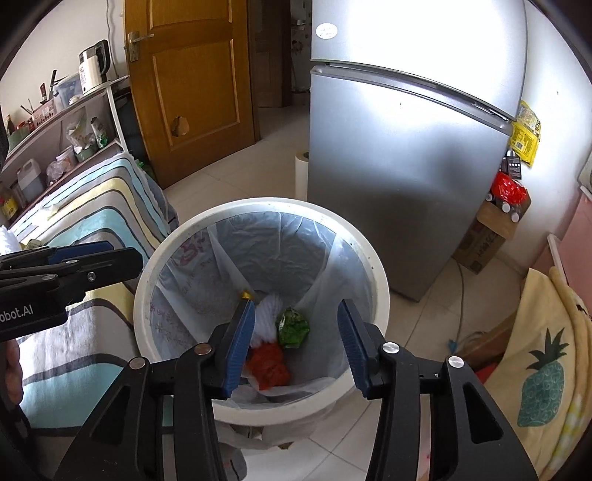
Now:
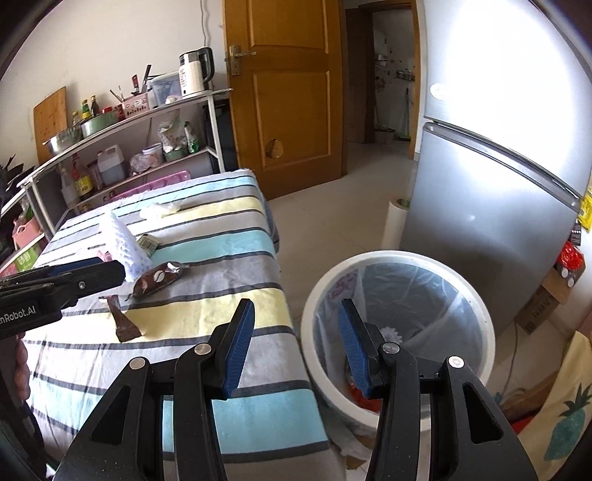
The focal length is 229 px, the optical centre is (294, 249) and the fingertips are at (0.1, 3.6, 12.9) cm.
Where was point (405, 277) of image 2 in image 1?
[269, 227]
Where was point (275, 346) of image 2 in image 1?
[87, 320]
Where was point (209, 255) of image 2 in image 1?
[64, 244]
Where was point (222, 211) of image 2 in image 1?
[87, 199]
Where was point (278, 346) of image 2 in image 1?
[89, 320]
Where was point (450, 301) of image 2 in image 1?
[329, 248]
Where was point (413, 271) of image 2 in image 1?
[276, 219]
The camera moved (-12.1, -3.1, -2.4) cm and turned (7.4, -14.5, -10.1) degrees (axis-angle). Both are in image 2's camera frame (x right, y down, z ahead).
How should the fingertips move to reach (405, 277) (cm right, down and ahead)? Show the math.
In image 1: (269, 227)
Lens distortion: too large to triangulate
Depth by eye: about 31.1 cm
Right of the camera: about 16.6 cm
Down from the camera: about 4.2 cm
From the fingertips = (right, down, depth) - fingertips = (16.6, 4.2, 31.1) - (0.1, 3.6, 12.9) = (16.5, 0.6, 18.2) cm
Is that point where the fingertips would close? no
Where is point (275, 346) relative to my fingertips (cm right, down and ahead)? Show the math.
In image 1: (87, 320)
Lens distortion: too large to triangulate
Depth by eye: about 17.1 cm
Right of the camera: about -1.6 cm
Down from the camera: about 7.8 cm
From the fingertips = (right, down, depth) - fingertips = (-1.6, 7.8, 17.1) - (0.1, 3.6, 12.9) = (-1.7, 4.2, 4.2) cm
Is that point where the fingertips would close? no
